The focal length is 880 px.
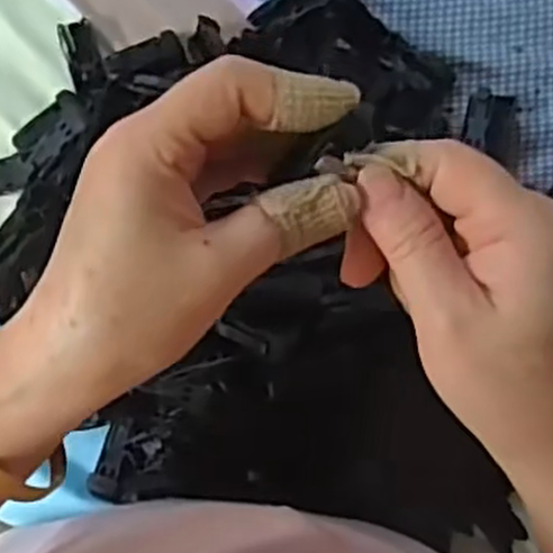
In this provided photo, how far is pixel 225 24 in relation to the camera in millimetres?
529

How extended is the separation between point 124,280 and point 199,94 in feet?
0.186

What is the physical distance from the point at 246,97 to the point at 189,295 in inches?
2.35

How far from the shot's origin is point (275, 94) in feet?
0.846

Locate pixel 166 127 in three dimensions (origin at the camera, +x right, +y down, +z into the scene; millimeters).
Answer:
(-31, -42, 250)

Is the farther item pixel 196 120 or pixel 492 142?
pixel 492 142

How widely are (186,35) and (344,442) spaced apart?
259 millimetres

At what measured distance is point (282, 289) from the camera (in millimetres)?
400

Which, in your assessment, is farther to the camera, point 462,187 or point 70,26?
point 70,26

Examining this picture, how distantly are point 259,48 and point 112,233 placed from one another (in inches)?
11.99

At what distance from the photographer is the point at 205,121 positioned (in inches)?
10.00

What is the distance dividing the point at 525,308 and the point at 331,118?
0.261 feet

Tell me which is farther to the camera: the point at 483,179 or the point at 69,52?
the point at 69,52

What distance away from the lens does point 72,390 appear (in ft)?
0.837

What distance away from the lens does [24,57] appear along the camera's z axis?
534 millimetres

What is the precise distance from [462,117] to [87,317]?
34.1cm

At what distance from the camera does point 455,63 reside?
0.534m

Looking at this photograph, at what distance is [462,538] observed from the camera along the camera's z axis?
498mm

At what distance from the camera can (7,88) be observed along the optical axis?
531 millimetres

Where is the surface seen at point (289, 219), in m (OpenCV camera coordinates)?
(0.004, -0.017, 0.265)

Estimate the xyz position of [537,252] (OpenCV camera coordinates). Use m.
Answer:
(0.075, -0.007, 0.255)
